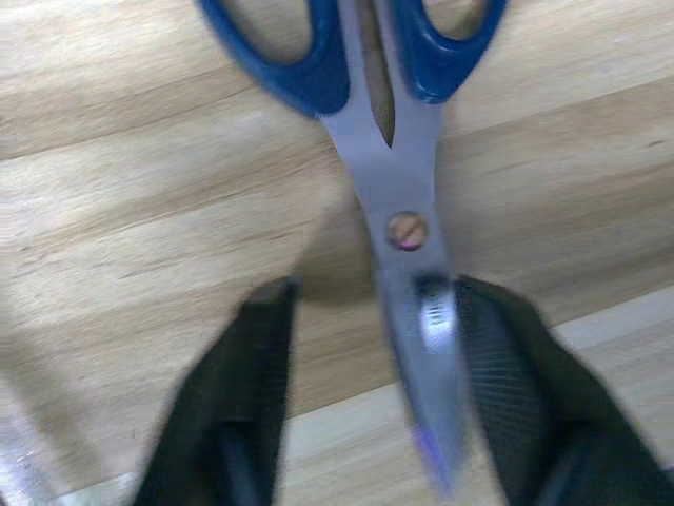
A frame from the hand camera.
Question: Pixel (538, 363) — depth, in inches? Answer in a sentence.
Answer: Pixel (538, 363) sits about 2.7in away.

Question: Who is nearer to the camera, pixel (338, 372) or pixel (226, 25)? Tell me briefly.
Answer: Pixel (226, 25), by the look of it.

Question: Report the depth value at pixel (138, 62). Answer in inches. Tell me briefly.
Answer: Maybe 3.5in.

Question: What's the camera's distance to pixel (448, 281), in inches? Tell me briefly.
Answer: Close to 4.0in.

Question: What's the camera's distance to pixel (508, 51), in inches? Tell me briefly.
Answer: Looks like 3.9in.

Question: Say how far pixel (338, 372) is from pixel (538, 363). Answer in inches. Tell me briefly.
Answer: 2.2in

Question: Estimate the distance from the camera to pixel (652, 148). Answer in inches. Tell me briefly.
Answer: Roughly 4.4in.

